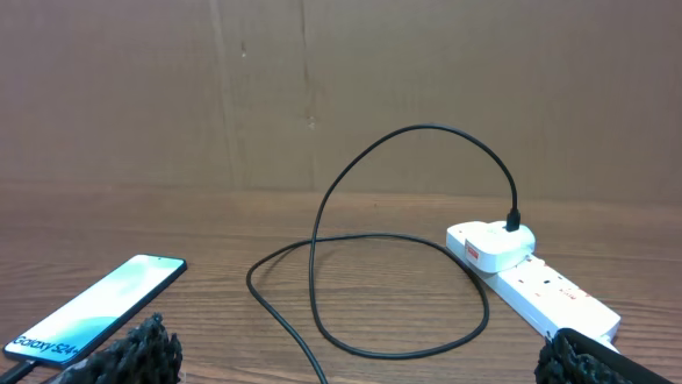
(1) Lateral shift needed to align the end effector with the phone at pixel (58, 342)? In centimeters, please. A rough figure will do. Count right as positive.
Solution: -28
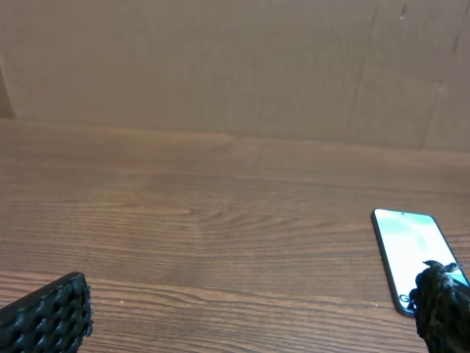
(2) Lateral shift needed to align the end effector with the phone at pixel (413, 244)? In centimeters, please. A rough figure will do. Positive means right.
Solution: 19
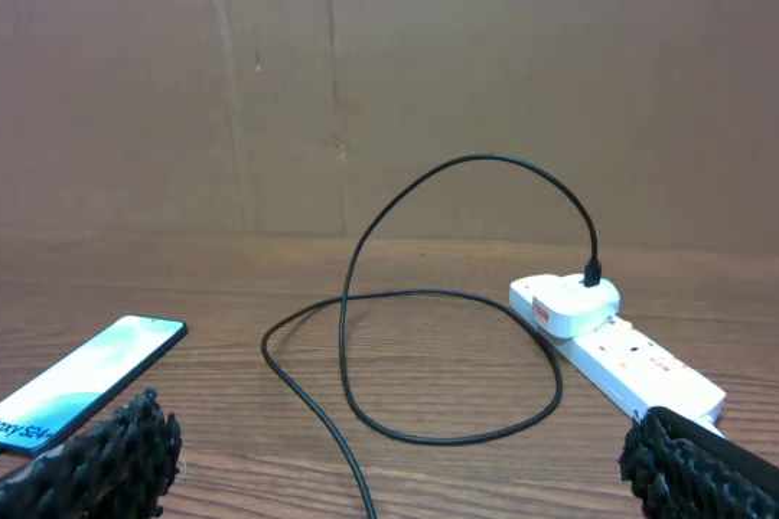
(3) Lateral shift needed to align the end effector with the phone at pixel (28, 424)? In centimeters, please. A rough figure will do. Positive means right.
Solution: -28
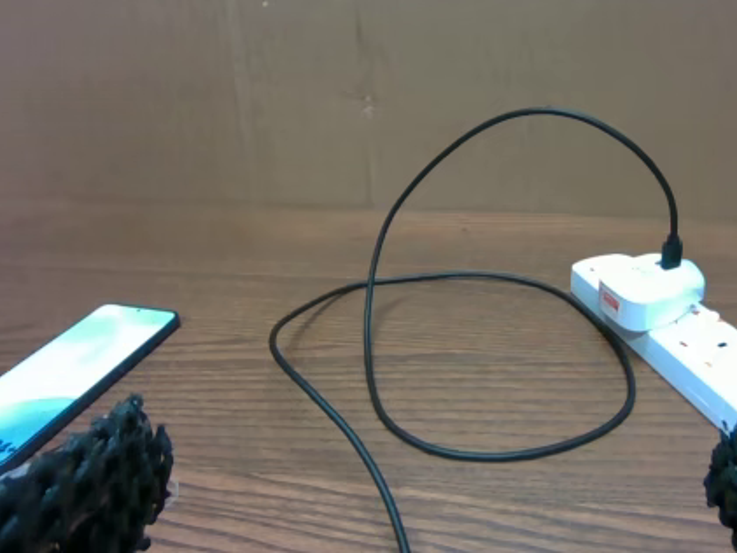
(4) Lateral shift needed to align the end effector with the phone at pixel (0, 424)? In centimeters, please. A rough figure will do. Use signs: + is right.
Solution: -28
